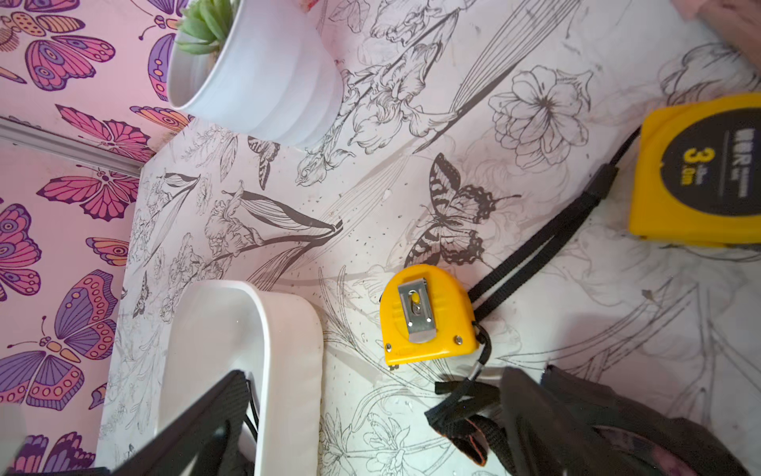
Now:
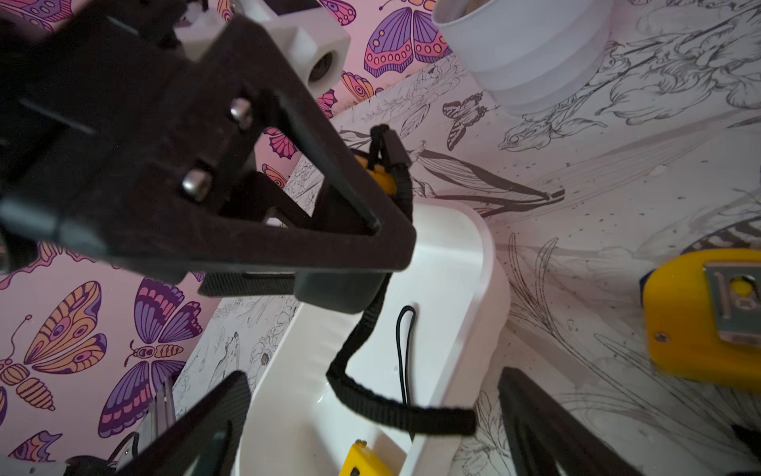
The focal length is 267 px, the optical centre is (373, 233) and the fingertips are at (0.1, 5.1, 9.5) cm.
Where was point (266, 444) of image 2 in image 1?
out of view
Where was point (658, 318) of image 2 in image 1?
[386, 332]
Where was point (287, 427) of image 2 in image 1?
out of view
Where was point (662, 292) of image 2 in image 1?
[386, 310]
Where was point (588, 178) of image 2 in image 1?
[353, 207]
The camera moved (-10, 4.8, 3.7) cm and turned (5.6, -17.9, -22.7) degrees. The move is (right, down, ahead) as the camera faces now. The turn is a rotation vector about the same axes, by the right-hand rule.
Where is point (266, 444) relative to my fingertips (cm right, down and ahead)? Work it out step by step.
Match in image 1: out of view, so can't triangulate
Depth ≈ 22.5 cm
Right of the camera ≈ -9.0 cm
Down from the camera ≈ 16.6 cm
Offset = (right, down, depth) - fingertips = (-9.0, 16.6, 22.5) - (0.1, 5.1, 9.5) = (-9.1, 11.5, 13.0) cm
Between the fingers? no
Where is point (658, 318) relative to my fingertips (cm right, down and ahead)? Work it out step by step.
Match in image 1: (386, 332)
Lens distortion: small
With the camera's turn undone = (386, 332) rotated by (-5.6, 17.9, 22.7) degrees = (424, 382)
Disparity in x = 424 - 658 = -234 px
Pixels from centre = 424 - 373 = 51 px
Depth = (focal length × move right - pixels from centre × move ahead) / disparity = (267 × (-10) - 51 × 3.7) / (-234) = (-2670 - 188.7) / (-234) = -2858.7 / (-234) = 12.2 cm
Right of the camera ≈ 13.1 cm
Down from the camera ≈ 3.6 cm
Offset = (right, down, depth) - fingertips = (13.1, 3.6, 12.2) - (0.1, 5.1, 9.5) = (13.0, -1.5, 2.7) cm
Between the fingers? no
